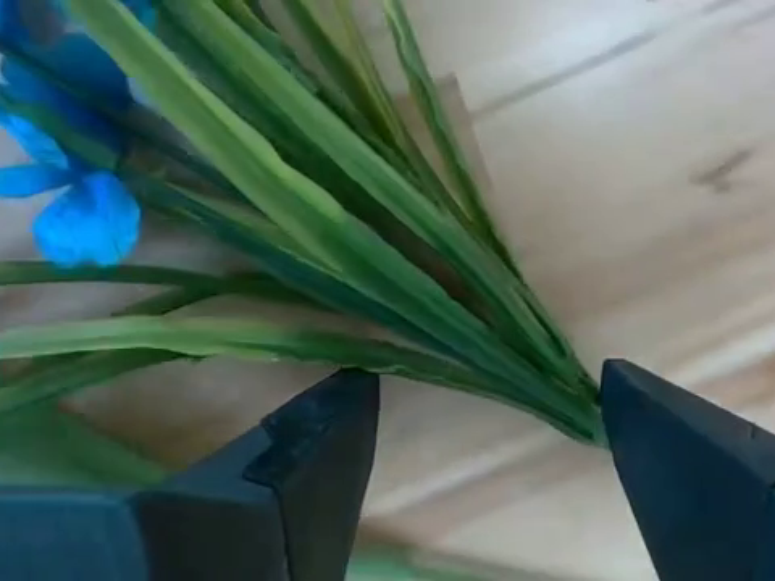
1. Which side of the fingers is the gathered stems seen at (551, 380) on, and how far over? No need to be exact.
1 centimeter right
